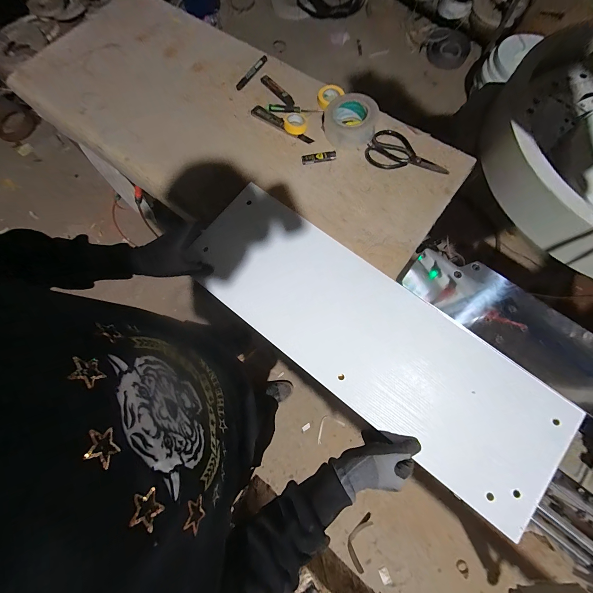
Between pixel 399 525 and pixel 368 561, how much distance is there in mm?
217

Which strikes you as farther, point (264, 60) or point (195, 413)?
point (264, 60)

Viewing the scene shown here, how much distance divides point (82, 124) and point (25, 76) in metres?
0.323

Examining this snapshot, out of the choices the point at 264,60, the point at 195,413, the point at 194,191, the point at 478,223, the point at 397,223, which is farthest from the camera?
the point at 478,223

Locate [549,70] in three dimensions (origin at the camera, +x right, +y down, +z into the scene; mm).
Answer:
(643, -573, 679)

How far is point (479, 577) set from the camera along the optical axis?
3.822 ft

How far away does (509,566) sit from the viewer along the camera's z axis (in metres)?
1.137

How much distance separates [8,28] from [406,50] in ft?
8.103

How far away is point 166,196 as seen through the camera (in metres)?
0.666

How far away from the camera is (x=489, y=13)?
5.295ft

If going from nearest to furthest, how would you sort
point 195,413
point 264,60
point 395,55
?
point 195,413, point 264,60, point 395,55

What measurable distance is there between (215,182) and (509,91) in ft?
2.401

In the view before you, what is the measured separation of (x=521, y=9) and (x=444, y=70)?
1.398 feet

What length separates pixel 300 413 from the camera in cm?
138.7

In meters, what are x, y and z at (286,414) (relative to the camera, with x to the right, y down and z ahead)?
(-0.050, 0.616, 1.392)

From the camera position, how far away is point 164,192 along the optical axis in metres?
0.666

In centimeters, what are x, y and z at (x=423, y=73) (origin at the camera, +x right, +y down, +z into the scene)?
(90.7, -158.6, 190.6)

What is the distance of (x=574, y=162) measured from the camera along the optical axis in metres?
0.587

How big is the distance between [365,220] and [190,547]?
58.3cm

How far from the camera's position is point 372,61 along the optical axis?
6.072ft

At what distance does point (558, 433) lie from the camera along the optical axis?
1.491 feet

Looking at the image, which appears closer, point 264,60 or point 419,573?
point 264,60

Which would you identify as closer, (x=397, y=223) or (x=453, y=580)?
(x=397, y=223)
